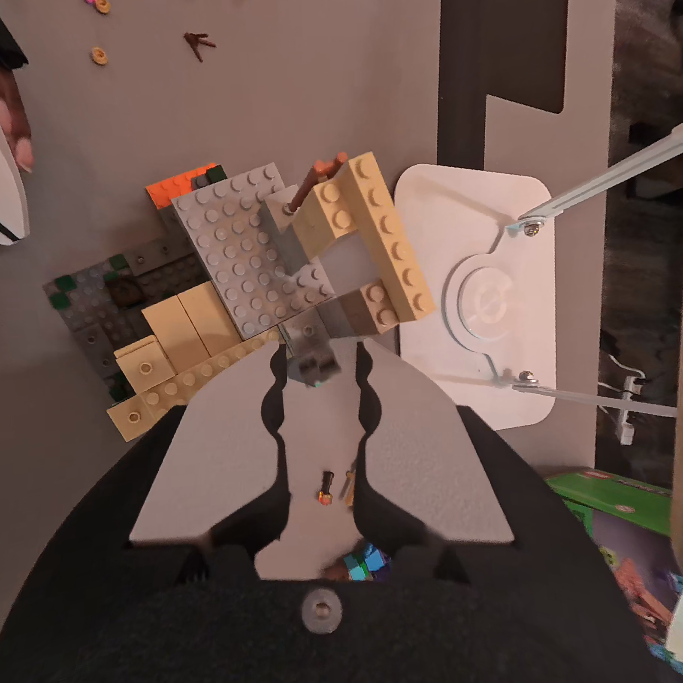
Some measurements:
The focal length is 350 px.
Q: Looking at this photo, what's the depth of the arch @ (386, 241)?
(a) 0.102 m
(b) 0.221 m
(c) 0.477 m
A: a
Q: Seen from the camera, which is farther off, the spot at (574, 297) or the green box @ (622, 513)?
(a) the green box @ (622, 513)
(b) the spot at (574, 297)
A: b
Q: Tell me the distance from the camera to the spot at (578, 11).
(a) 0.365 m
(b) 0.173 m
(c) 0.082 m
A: a
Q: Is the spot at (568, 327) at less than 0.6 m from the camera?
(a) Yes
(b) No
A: a
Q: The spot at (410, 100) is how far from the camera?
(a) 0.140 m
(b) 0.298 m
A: b
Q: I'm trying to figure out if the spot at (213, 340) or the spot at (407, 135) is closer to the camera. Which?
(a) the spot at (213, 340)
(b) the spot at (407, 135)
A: a
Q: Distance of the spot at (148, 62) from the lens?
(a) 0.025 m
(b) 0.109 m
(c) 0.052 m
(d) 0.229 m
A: d
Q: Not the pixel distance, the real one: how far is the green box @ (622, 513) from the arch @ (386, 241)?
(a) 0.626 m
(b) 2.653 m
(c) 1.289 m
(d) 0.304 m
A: d
